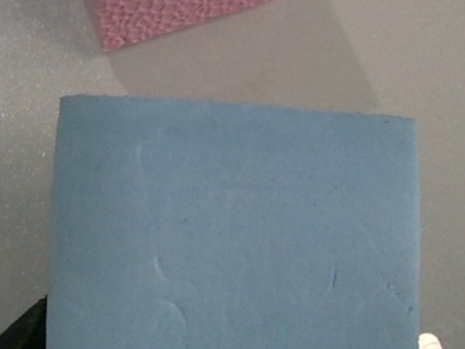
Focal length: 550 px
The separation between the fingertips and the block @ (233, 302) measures 0.02 m.
